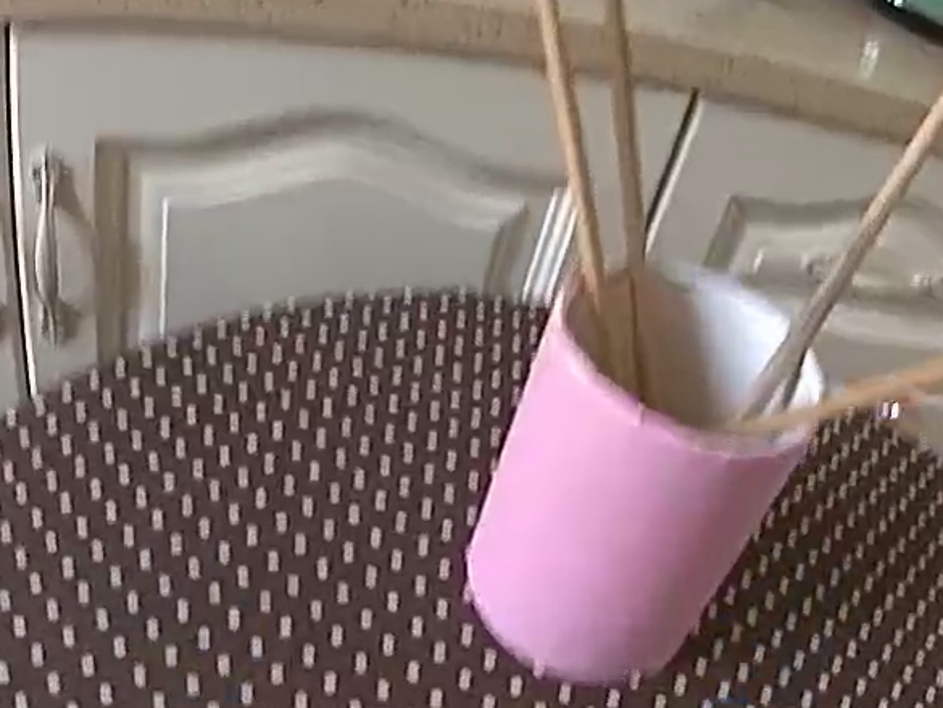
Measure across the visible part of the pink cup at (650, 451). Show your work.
True size ≈ 13.5 cm
Edge pixels: (560, 678), (721, 276)
Size in pixels = sqrt((721 - 560)^2 + (678 - 276)^2) = 433 px
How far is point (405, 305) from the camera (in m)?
0.426
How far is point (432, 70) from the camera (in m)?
0.517
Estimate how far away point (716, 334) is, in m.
0.294
